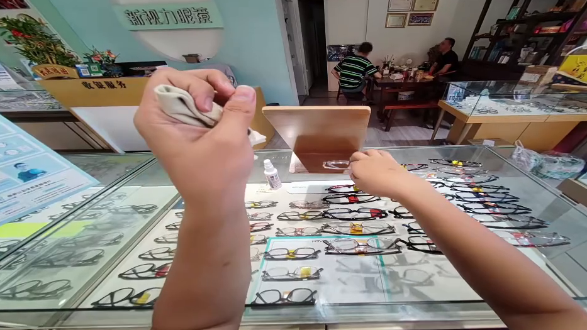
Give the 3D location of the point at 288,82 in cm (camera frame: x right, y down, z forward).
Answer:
(-5.8, -146.8, 263.3)

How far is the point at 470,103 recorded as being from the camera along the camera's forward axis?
53.64 inches

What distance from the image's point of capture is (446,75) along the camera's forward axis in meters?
2.457

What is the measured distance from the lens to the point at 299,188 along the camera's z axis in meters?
0.805

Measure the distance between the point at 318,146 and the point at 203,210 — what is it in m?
0.419

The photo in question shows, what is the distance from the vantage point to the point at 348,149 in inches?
21.08

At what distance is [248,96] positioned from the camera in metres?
0.166

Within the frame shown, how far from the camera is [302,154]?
57.3 cm

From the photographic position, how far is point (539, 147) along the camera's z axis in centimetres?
135.7

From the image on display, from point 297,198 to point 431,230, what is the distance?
0.546 meters

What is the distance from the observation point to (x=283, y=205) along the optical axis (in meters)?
0.750

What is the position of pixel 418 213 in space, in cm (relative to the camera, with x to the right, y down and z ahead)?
(16.1, 8.4, 24.0)

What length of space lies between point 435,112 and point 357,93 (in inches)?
42.97

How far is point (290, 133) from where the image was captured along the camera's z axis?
110.53 inches

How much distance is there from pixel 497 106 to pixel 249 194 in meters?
2.003

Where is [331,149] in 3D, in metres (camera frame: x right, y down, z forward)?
(0.107, -0.058, 0.544)

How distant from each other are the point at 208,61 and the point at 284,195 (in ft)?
9.293
